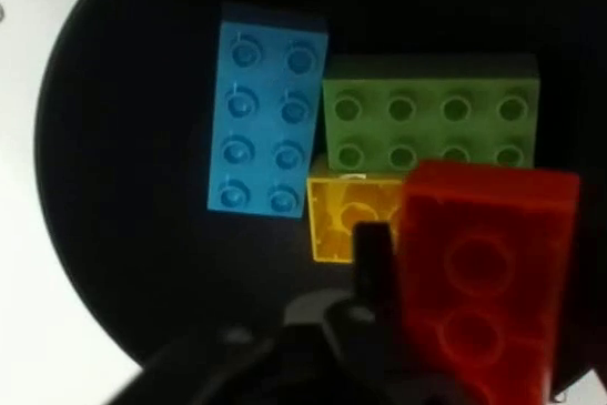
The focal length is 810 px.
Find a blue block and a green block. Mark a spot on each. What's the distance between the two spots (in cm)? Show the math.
Blue block: at (269, 41), depth ≈ 23.3 cm
Green block: at (416, 108), depth ≈ 23.5 cm
Offset in the image plane ≈ 4.6 cm
Depth offset = 23.5 - 23.3 = 0.2 cm
Straight-line distance = √(offset in the image plane² + depth offset²) = √(4.6² + 0.2²) = 4.6 cm
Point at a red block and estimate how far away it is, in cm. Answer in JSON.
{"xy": [486, 215], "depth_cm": 16.3}
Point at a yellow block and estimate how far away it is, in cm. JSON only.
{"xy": [353, 199], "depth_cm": 24.8}
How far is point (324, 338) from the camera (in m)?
0.124
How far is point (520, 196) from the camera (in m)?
0.163
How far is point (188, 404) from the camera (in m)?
0.102
